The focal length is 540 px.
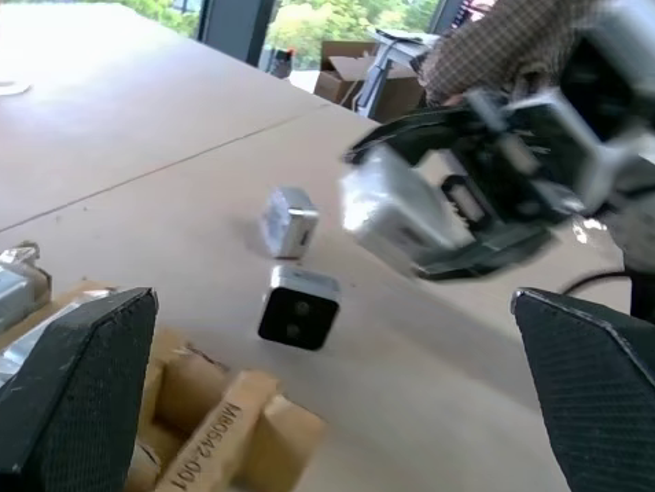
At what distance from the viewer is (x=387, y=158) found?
264 millimetres

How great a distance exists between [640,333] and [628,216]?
0.224 metres

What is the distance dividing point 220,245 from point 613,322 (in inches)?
11.81

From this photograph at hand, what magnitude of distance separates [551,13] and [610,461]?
1.207 metres

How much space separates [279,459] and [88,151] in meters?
0.299

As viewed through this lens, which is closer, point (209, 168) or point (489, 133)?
point (489, 133)

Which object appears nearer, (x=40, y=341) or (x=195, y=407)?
(x=40, y=341)

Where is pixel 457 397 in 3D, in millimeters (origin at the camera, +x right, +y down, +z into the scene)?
(74, 86, 309)

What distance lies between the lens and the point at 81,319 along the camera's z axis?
7.6cm

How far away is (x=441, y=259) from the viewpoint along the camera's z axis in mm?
248

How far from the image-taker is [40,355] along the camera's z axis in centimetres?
6.7

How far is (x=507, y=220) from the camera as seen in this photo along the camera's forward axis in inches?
10.40

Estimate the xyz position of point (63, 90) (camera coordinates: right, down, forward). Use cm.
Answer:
(-24.2, -14.4, 48.6)

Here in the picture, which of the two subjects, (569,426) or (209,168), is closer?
(569,426)

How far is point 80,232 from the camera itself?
318 mm

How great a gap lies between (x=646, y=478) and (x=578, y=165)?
0.205 metres

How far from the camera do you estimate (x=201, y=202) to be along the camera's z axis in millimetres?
395

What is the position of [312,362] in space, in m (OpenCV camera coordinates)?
(-0.008, 0.064, 0.297)

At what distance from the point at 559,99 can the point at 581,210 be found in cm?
5.1

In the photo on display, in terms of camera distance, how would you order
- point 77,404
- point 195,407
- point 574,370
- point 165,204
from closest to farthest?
1. point 77,404
2. point 574,370
3. point 195,407
4. point 165,204

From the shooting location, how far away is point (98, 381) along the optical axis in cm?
7.0

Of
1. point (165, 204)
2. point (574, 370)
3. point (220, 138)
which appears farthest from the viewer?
point (220, 138)

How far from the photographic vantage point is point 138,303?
0.090 metres
